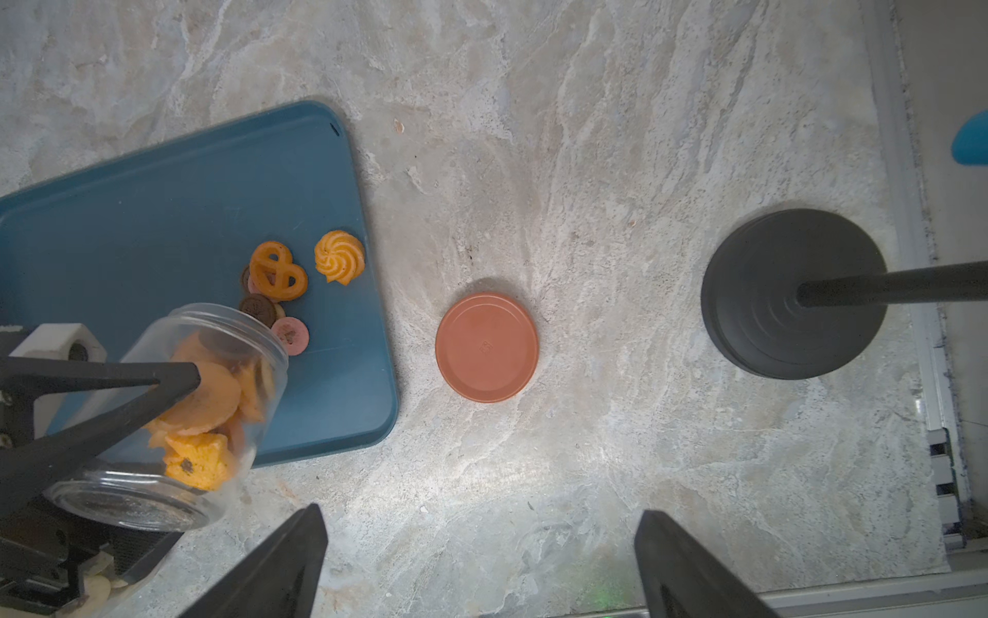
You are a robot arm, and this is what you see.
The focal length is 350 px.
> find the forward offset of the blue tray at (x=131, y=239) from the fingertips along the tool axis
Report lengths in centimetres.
~25.3 centimetres
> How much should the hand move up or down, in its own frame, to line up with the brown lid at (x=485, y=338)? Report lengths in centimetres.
down: 4.1 centimetres
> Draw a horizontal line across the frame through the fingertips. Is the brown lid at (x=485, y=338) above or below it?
above
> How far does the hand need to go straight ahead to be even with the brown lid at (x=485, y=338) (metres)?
~0.178 metres
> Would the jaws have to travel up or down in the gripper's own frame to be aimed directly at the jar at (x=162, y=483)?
down
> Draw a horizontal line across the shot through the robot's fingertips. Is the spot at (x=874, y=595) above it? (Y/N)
N
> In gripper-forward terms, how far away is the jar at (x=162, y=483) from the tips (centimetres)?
~6.2 centimetres
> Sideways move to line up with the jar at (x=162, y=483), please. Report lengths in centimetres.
left: 16.3 centimetres
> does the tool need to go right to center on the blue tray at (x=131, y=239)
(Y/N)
N
